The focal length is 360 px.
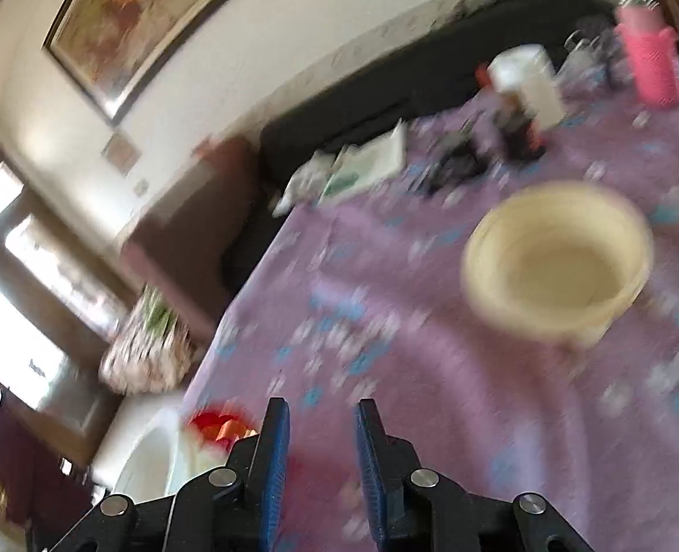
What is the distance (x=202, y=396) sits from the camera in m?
0.418

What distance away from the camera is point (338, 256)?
0.489 metres

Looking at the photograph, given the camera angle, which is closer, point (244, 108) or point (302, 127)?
point (302, 127)

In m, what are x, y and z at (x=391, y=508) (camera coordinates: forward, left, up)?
(0.066, -0.012, -0.050)

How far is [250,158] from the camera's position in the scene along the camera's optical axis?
6.162 feet

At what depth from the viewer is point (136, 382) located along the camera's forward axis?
2126 mm

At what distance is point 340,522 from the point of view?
8.22 inches

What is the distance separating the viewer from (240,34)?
60.16 inches

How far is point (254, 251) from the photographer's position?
4.844 feet

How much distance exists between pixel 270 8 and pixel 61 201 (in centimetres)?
262.0

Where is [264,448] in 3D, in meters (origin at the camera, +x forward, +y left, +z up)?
(0.086, 0.020, -0.046)

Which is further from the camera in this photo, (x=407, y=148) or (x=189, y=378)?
(x=189, y=378)

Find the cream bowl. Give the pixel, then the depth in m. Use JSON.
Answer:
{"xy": [558, 268], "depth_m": 0.261}

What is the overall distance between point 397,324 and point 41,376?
3.214 meters

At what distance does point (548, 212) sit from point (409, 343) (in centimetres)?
16.9

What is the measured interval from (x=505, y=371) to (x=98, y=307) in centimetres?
351.5

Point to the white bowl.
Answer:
(148,455)

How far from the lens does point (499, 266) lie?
27.9 centimetres

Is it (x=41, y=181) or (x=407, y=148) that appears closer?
(x=407, y=148)
